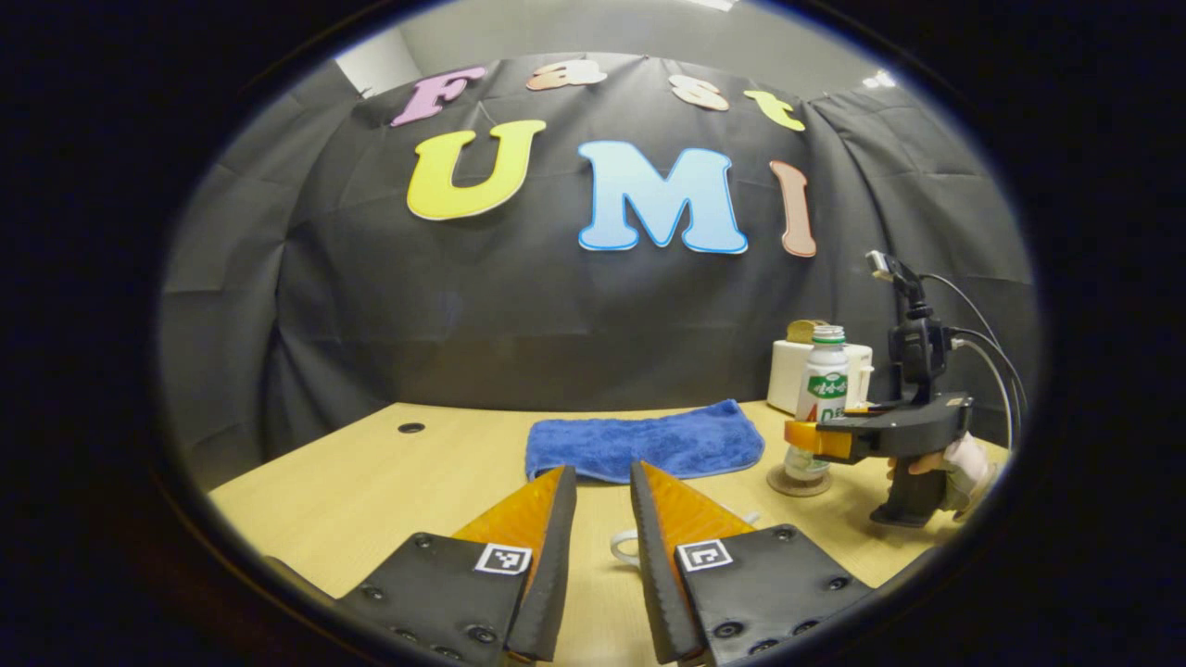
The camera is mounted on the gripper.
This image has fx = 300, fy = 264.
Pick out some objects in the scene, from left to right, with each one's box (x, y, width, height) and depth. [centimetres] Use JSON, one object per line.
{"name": "yellow letter", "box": [407, 120, 139, 100], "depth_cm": 56.7}
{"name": "blue towel", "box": [526, 399, 238, 85], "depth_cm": 41.6}
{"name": "blue letter", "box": [578, 141, 170, 113], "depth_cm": 61.9}
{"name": "round wooden coaster", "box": [766, 465, 66, 32], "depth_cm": 30.4}
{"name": "white toaster", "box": [766, 340, 108, 75], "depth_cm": 56.7}
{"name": "orange letter", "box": [770, 160, 46, 97], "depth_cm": 64.4}

